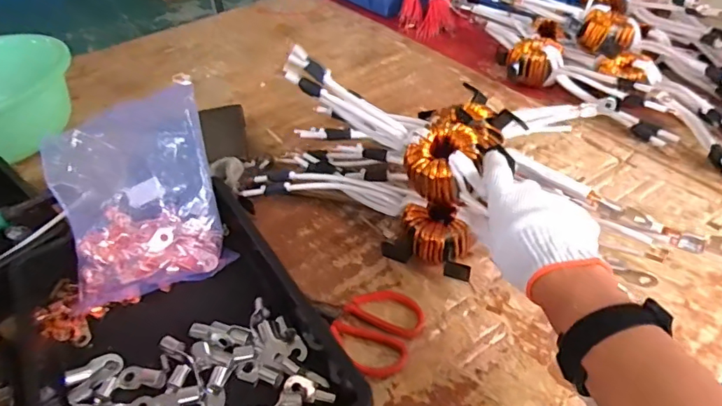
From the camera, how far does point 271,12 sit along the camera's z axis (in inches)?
46.94

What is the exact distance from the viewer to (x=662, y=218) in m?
0.61

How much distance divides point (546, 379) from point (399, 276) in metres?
0.18

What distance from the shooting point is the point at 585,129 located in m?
0.75

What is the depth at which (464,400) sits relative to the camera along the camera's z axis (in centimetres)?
45.8

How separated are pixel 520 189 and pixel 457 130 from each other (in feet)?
0.34

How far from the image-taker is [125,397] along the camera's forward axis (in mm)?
476

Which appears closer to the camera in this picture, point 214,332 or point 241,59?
point 214,332

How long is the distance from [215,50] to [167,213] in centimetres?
64.5

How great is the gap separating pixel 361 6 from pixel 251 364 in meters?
0.94

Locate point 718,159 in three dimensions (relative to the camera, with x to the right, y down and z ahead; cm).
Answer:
(47.5, -5.7, 65.8)

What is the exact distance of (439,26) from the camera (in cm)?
107.7

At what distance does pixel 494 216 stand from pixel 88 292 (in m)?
0.43

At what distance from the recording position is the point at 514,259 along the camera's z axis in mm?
412

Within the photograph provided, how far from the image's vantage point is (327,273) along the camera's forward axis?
582 millimetres

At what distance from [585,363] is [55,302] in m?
0.54

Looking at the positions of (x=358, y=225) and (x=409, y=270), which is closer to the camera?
(x=409, y=270)

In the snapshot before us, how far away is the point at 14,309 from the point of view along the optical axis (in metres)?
0.55

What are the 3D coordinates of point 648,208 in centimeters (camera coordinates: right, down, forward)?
(36.3, 0.7, 62.5)

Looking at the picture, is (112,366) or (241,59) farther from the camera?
(241,59)

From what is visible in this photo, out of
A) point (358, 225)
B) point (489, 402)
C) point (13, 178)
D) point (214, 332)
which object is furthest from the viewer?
point (13, 178)

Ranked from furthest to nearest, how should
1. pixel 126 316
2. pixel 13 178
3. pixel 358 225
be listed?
pixel 13 178 > pixel 358 225 > pixel 126 316

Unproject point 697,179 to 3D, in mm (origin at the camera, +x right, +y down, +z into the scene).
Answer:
(443, -31, 652)
